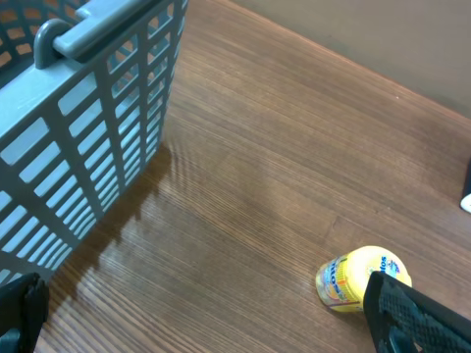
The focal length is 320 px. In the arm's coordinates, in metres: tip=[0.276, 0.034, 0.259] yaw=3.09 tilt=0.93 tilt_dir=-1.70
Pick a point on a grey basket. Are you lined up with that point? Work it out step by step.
Grey basket: pixel (27, 152)
Where the gripper would land if lowered straight down: (176, 322)
Error right in the image ≈ -0.084 m
Error up in the image ≈ 0.068 m
Image right, in the arm's axes = (cos(yaw), sin(yaw)) = (cos(3.09), sin(3.09)) = (-0.999, 0.052)
Image up, in the arm's axes = (-sin(yaw), cos(yaw)) = (-0.052, -0.999)
Move = error right × image right + error up × image up = -0.084 × (-0.999, 0.052) + 0.068 × (-0.052, -0.999) = (0.080, -0.072) m
Goal = tip + move = (0.276, 0.034) + (0.080, -0.072) = (0.356, -0.038) m
Length of the move = √(0.080² + (-0.072)²) = 0.108 m
Lined up (within 0.02 m)? 0.108 ≥ 0.02, so no
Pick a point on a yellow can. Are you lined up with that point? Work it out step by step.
Yellow can: pixel (344, 274)
Where the gripper would land if lowered straight down: (176, 322)
Error right in the image ≈ 0.157 m
Error up in the image ≈ 0.041 m
Image right, in the arm's axes = (cos(yaw), sin(yaw)) = (cos(3.09), sin(3.09)) = (-0.999, 0.052)
Image up, in the arm's axes = (-sin(yaw), cos(yaw)) = (-0.052, -0.999)
Move = error right × image right + error up × image up = 0.157 × (-0.999, 0.052) + 0.041 × (-0.052, -0.999) = (-0.159, -0.033) m
Goal = tip + move = (0.276, 0.034) + (-0.159, -0.033) = (0.117, 0.001) m
Length of the move = √((-0.159)² + (-0.033)²) = 0.162 m
Lined up (within 0.02 m)? 0.162 ≥ 0.02, so no
